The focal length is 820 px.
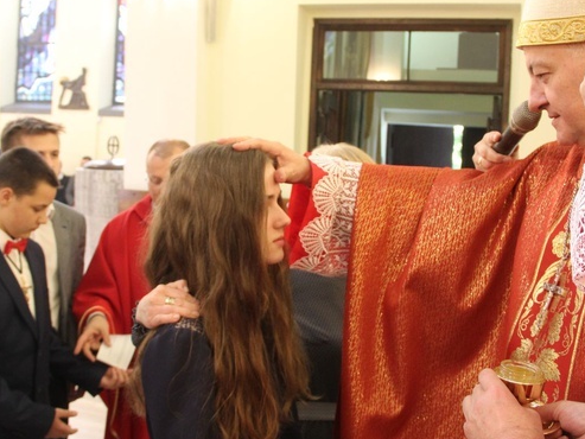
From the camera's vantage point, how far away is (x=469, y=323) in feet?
5.71

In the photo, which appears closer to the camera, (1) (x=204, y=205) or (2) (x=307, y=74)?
(1) (x=204, y=205)

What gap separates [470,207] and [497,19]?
464 centimetres

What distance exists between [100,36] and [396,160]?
24.4 ft

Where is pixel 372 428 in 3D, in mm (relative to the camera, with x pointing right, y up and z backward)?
(169, -445, -1747)

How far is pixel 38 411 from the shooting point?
95.2 inches

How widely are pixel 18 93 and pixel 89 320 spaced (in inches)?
453

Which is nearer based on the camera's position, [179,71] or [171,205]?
[171,205]

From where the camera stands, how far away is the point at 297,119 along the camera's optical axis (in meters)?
6.30

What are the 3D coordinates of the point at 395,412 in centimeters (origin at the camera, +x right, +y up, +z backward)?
(22, -41, -174)

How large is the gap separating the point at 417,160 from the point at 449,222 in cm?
482

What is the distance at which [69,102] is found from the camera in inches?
498

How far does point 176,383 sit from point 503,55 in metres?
5.08

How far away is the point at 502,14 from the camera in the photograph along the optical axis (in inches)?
236

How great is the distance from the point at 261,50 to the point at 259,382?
4.87 metres

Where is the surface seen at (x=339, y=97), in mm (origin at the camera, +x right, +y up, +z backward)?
(374, 957, -6415)

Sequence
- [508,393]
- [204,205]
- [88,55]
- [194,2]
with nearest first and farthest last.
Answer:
[508,393], [204,205], [194,2], [88,55]

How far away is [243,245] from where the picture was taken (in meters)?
1.75

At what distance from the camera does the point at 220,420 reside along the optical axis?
1641mm

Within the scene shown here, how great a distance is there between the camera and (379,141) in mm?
6567

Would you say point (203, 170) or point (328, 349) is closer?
point (203, 170)

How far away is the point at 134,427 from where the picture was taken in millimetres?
2730

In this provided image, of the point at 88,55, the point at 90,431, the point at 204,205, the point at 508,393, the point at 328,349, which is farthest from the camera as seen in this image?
the point at 88,55
